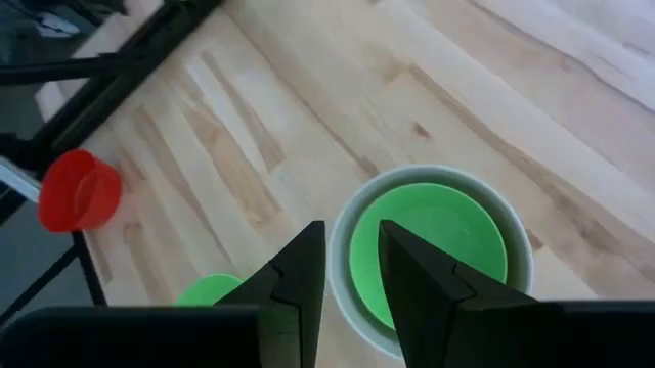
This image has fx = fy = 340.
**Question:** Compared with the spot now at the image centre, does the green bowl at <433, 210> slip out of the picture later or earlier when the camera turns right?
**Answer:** later

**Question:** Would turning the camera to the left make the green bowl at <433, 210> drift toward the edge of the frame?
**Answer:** yes

